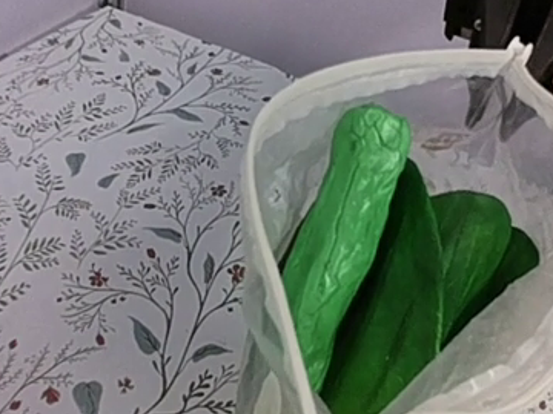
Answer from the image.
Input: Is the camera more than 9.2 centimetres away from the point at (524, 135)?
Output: Yep.
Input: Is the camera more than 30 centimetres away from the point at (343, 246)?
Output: Nope.
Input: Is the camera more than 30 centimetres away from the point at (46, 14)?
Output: Yep.
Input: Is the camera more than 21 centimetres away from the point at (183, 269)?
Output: Yep.
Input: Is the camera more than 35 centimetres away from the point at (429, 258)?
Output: Nope.
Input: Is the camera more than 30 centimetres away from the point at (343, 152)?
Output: Nope.
